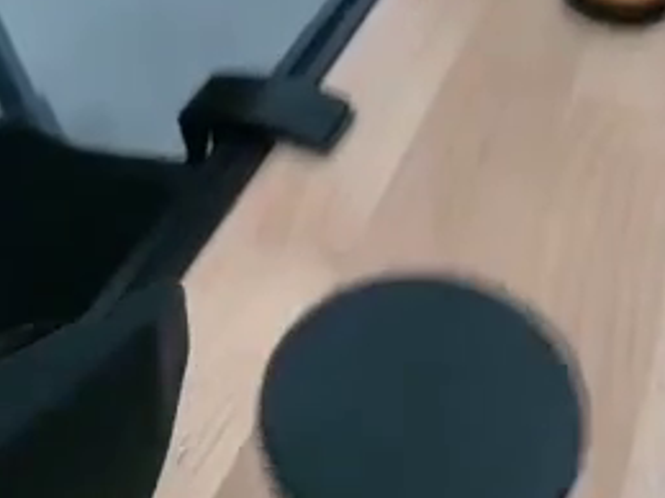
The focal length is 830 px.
the point at (476, 170) distance to camera ... 287 millimeters
estimated depth of the point at (276, 281) ... 264 millimeters
the point at (573, 309) camera range ... 247 millimeters
